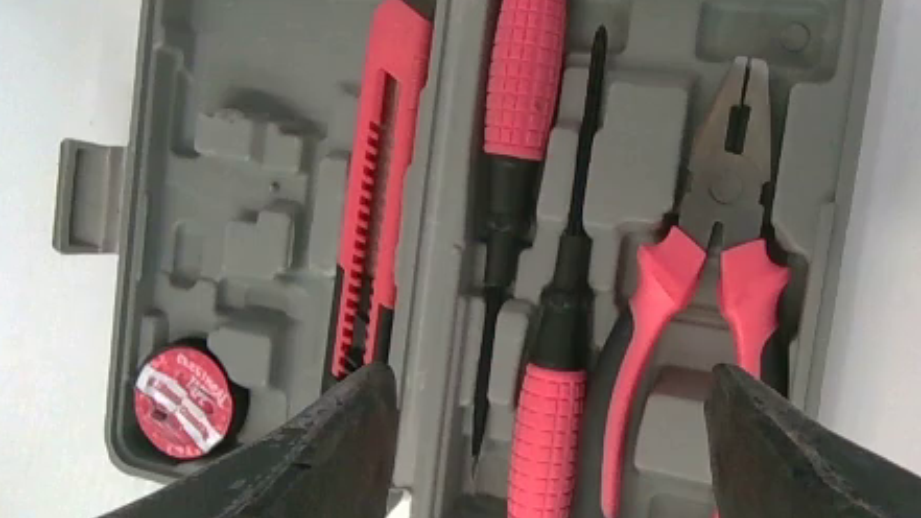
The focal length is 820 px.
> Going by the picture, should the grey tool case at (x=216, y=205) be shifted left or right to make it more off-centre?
Left.
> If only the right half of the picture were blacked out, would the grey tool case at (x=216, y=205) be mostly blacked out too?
No.
